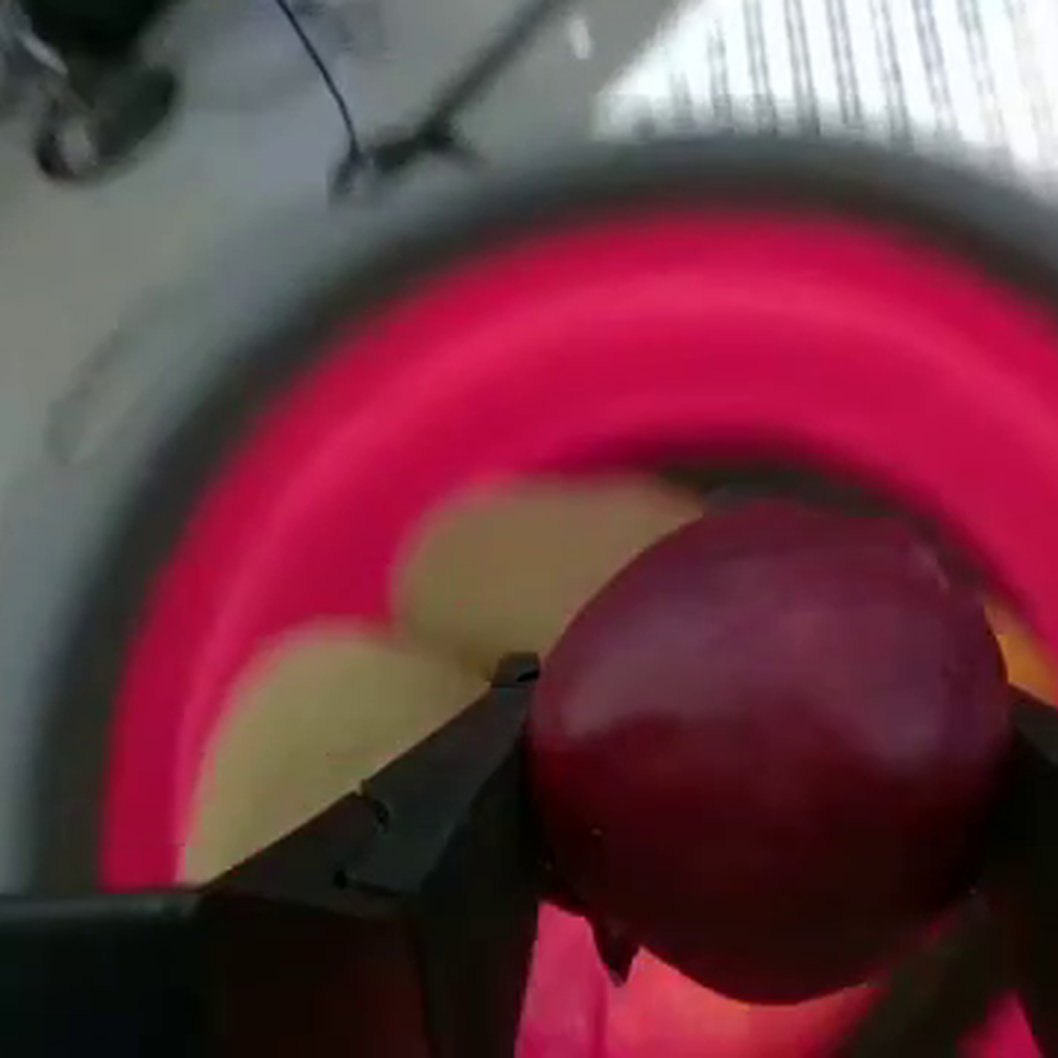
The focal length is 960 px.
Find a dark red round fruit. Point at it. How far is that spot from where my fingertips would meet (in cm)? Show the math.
Where the fingertips would meet: pixel (751, 704), depth ≈ 11.0 cm
Dark red round fruit: pixel (768, 724), depth ≈ 8.1 cm
Forward = object depth − fingertip depth = 8.1 − 11.0 = -2.9 cm
Right of the fingertips ≈ -0.1 cm
Down from the fingertips ≈ -0.3 cm
Straight-line distance = √(forward² + right² + down²) = √((-2.9)² + (-0.1)² + (-0.3)²) = 2.9 cm
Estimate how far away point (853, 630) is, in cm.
8.5
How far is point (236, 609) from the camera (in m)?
0.179
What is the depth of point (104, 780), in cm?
15.8
